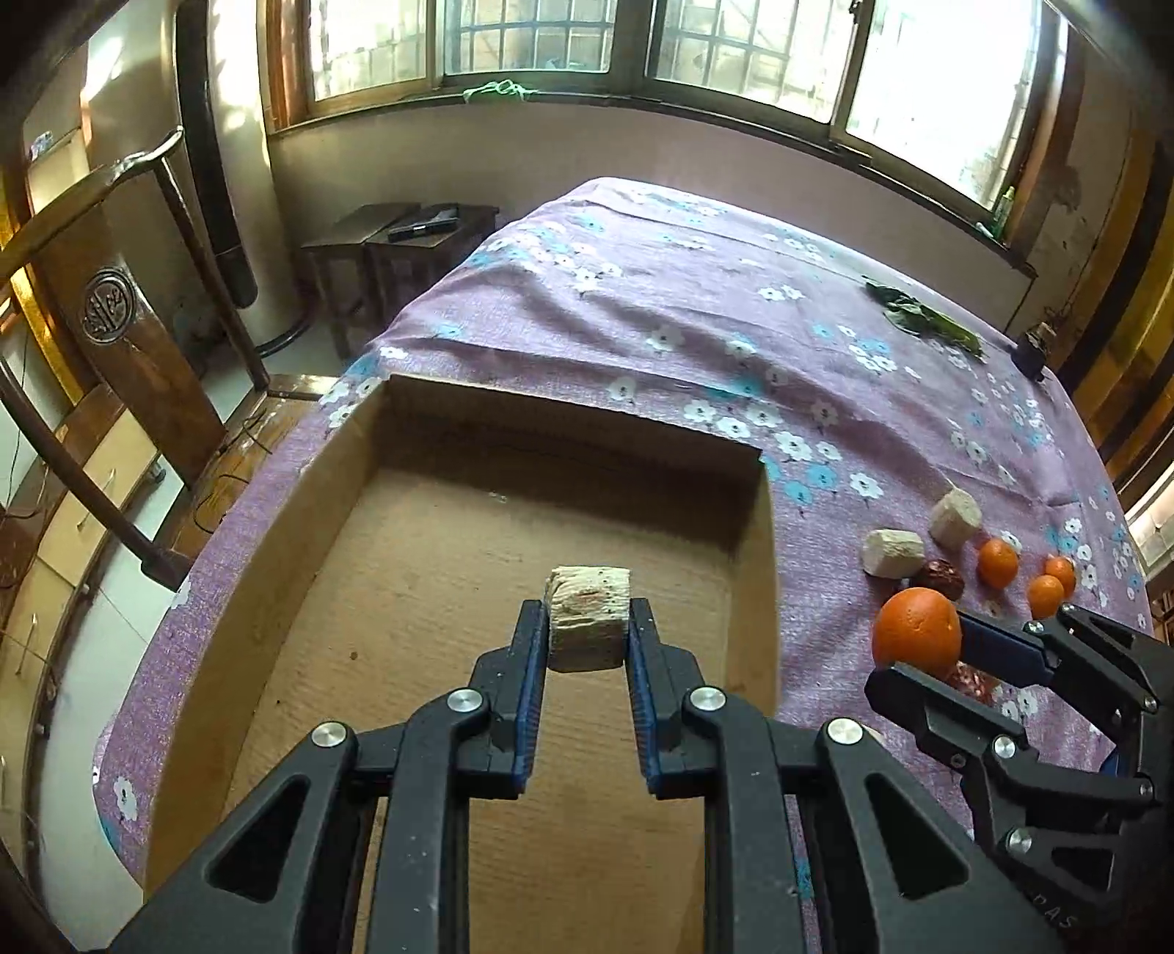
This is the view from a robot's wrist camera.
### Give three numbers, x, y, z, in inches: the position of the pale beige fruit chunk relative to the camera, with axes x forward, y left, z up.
[4.3, 0.0, -1.2]

